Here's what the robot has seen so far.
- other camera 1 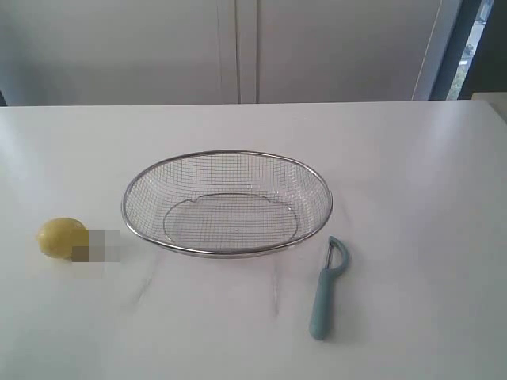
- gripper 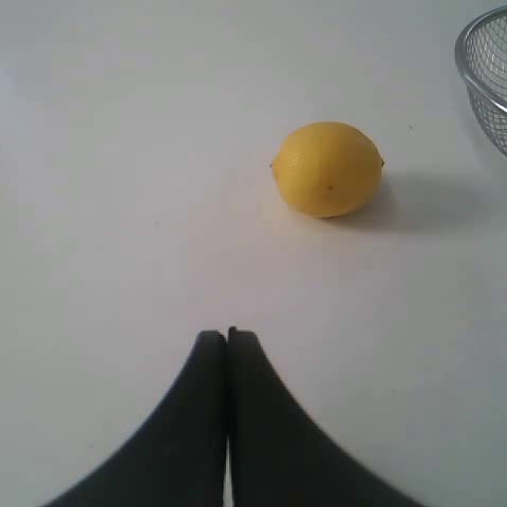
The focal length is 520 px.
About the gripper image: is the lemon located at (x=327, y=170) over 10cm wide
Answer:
no
